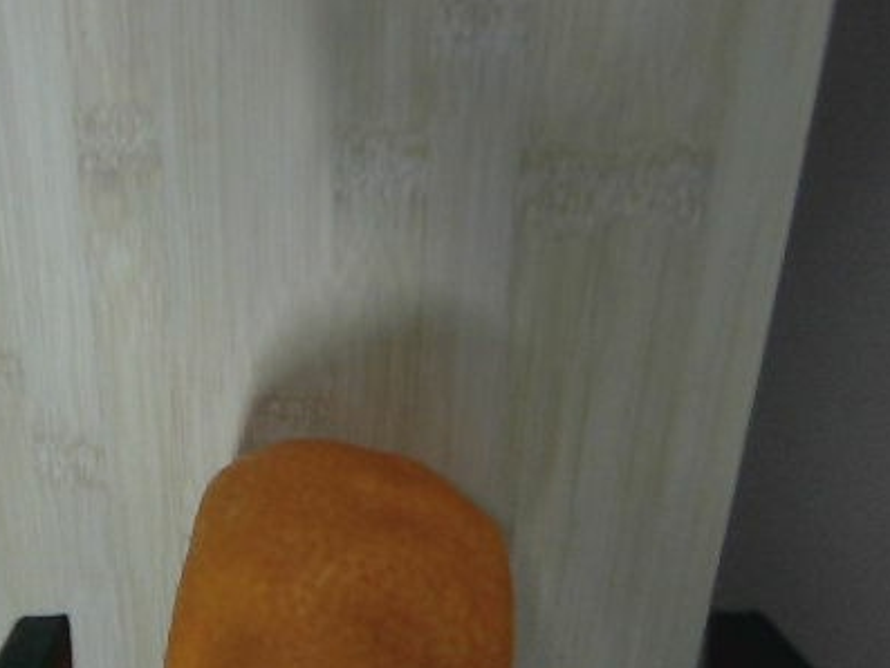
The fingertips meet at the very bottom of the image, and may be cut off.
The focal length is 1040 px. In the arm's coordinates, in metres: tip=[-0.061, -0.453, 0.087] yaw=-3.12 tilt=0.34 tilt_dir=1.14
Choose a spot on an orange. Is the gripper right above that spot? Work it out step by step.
Orange: pixel (341, 651)
Where the gripper would land: (410, 373)
Offset right in the image ≈ -0.009 m
Offset up in the image ≈ -0.027 m
Image right, in the arm's axes = (cos(yaw), sin(yaw)) = (cos(-3.12), sin(-3.12)) = (-1.000, -0.022)
Image up, in the arm's axes = (-sin(yaw), cos(yaw)) = (0.022, -1.000)
Move = offset right × image right + offset up × image up = -0.009 × (-1.000, -0.022) + (-0.027) × (0.022, -1.000) = (0.008, 0.027) m
New position = tip + move = (-0.061, -0.453) + (0.008, 0.027) = (-0.053, -0.426) m
Length of the move = √(0.008² + 0.027²) = 0.028 m
Lined up (within 0.02 m)? 0.028 ≥ 0.02, so no
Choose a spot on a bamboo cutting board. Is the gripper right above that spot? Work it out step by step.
Bamboo cutting board: pixel (187, 95)
Where the gripper would land: (410, 373)
Offset right in the image ≈ -0.047 m
Offset up in the image ≈ 0.065 m
Image right, in the arm's axes = (cos(yaw), sin(yaw)) = (cos(-3.12), sin(-3.12)) = (-1.000, -0.022)
Image up, in the arm's axes = (-sin(yaw), cos(yaw)) = (0.022, -1.000)
Move = offset right × image right + offset up × image up = -0.047 × (-1.000, -0.022) + 0.065 × (0.022, -1.000) = (0.048, -0.064) m
New position = tip + move = (-0.061, -0.453) + (0.048, -0.064) = (-0.013, -0.517) m
Length of the move = √(0.048² + (-0.064)²) = 0.080 m
Lined up (within 0.02 m)? 0.080 ≥ 0.02, so no
